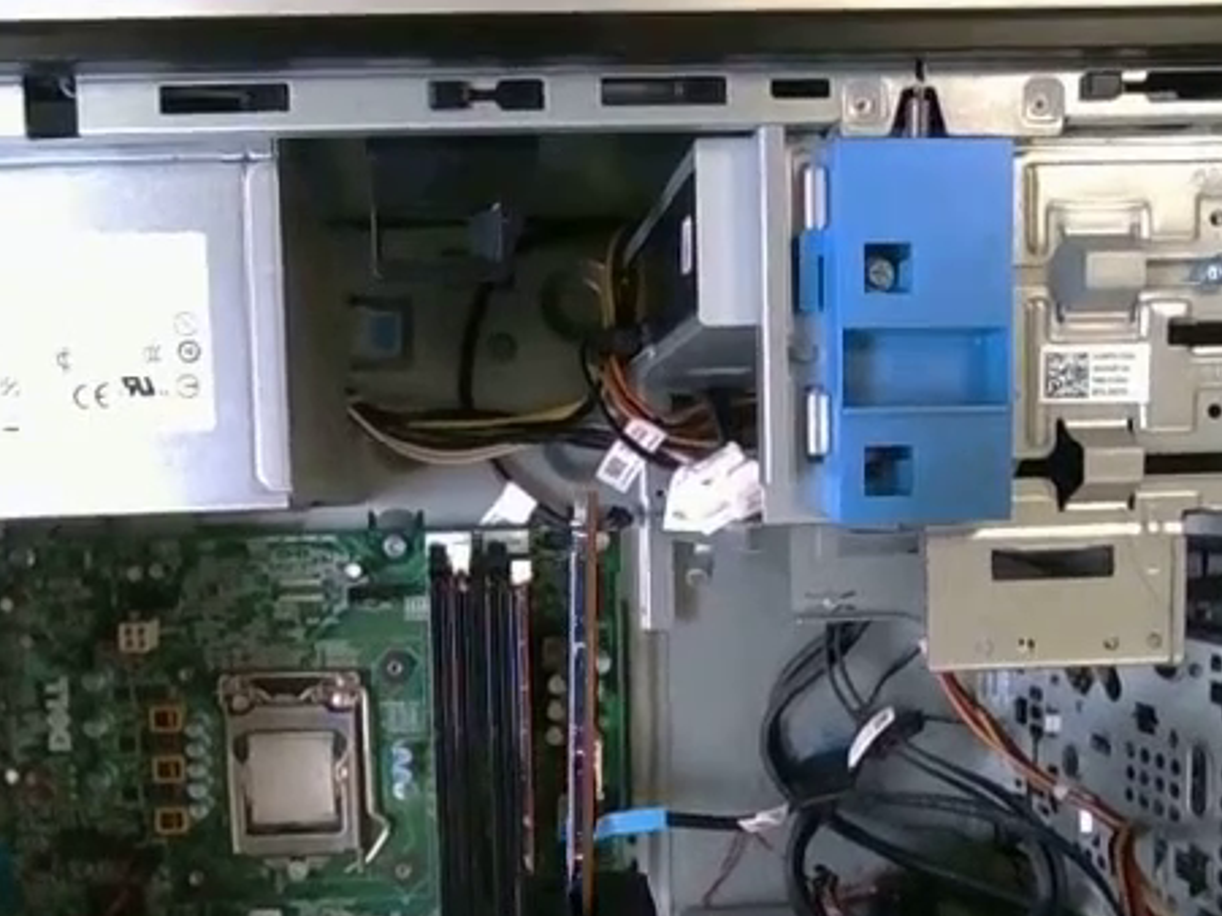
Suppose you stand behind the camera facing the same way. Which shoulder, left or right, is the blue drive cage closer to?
Right.
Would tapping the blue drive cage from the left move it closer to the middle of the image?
No.
